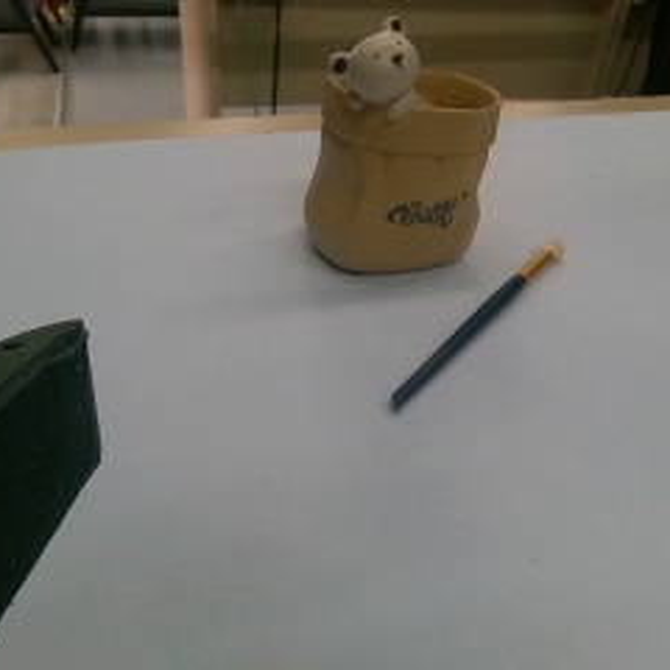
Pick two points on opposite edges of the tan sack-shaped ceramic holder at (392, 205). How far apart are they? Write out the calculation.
True span ≈ 7.1 cm
Edge pixels: (318, 158), (475, 185)
Span in the image = √((475 − 318)² + (185 − 158)²) = 159 px
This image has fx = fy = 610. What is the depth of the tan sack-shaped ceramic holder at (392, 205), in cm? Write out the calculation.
Distance = focal length × true span ÷ span in the image = 610 × 7.1 ÷ 159 = 27.2 cm
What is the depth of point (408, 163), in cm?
25.1
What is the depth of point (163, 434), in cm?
20.1
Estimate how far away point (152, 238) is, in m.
0.303
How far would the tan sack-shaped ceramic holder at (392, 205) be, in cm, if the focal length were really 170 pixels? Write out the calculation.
Distance = focal length × true span ÷ span in the image = 170 × 7.1 ÷ 159 = 7.6 cm
